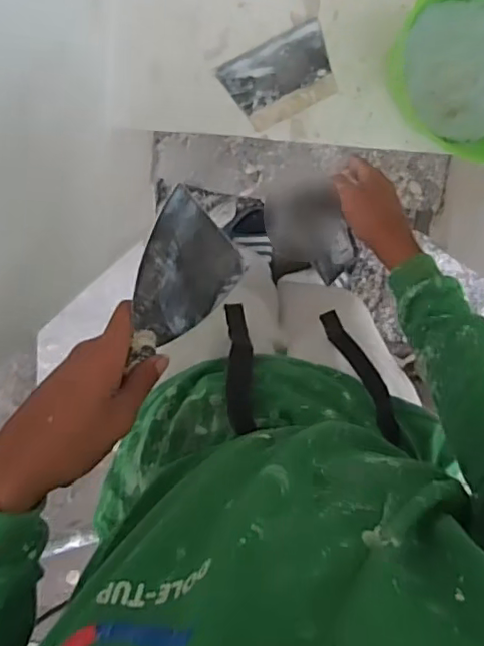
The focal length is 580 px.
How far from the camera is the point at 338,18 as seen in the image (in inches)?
26.51

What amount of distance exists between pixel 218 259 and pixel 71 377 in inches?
5.85

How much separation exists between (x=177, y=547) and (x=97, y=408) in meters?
0.10

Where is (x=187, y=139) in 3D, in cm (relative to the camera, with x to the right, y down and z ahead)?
(-10.6, -37.1, 110.0)

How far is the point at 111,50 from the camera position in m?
0.68

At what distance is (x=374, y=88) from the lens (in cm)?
71.3

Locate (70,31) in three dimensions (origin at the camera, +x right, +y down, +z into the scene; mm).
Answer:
(-179, -308, 565)

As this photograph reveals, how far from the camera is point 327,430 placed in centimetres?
45.2

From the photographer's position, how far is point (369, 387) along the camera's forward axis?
0.64m

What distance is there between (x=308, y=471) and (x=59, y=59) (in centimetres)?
45.4

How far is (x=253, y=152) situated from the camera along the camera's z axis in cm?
111.5

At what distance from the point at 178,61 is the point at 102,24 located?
0.343ft

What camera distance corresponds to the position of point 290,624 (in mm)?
299

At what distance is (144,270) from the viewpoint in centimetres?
40.6

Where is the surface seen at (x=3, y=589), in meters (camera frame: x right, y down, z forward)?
(-0.136, 0.144, 0.380)

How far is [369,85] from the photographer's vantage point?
0.71m

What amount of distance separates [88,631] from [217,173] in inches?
36.84
